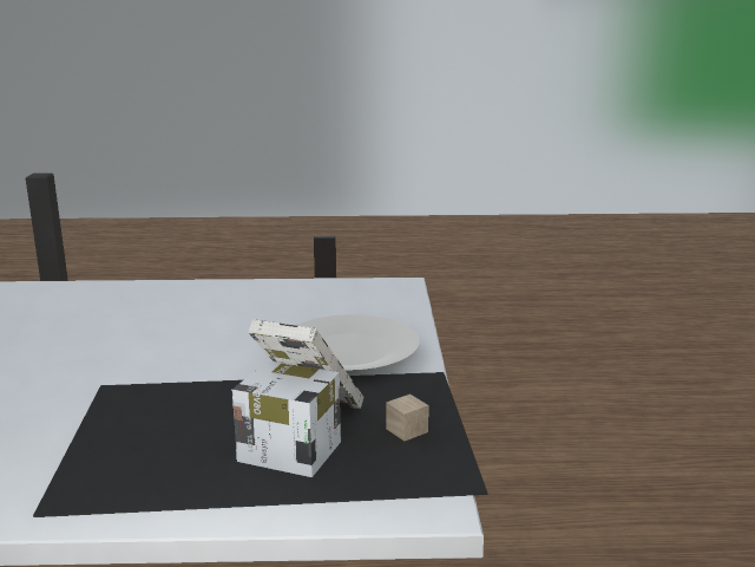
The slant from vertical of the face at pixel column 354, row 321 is 73°.
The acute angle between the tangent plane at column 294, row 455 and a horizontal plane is 90°.
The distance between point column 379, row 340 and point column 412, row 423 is 10.4 inches.
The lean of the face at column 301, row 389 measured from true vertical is 90°.
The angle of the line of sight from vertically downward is 71°.
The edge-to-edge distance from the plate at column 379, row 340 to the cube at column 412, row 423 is 4.4 inches.
